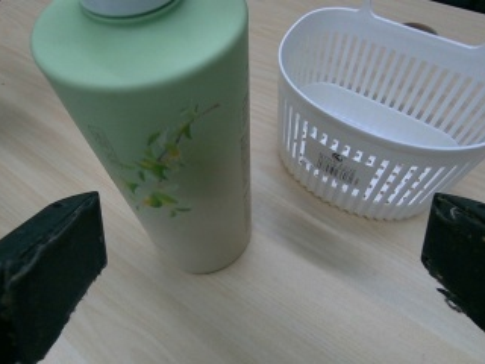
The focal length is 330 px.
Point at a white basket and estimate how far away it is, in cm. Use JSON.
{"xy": [403, 100], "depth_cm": 28.6}
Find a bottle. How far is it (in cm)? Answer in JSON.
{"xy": [141, 59], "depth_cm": 10.1}
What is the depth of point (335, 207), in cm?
27.6
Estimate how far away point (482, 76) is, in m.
0.229
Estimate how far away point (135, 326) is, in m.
0.231
